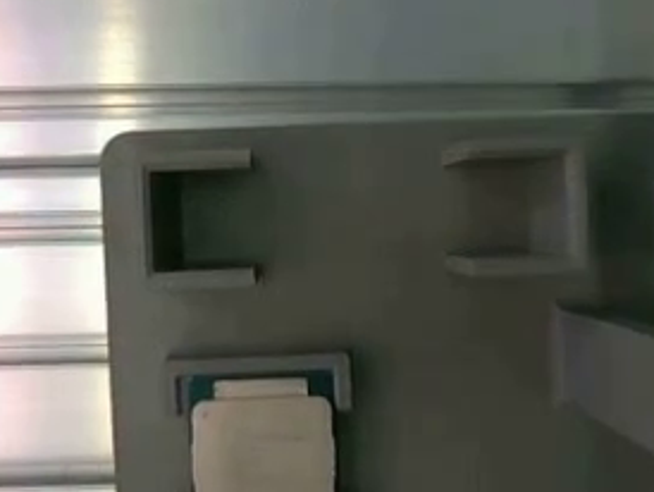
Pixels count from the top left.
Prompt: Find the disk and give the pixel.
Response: Not found.

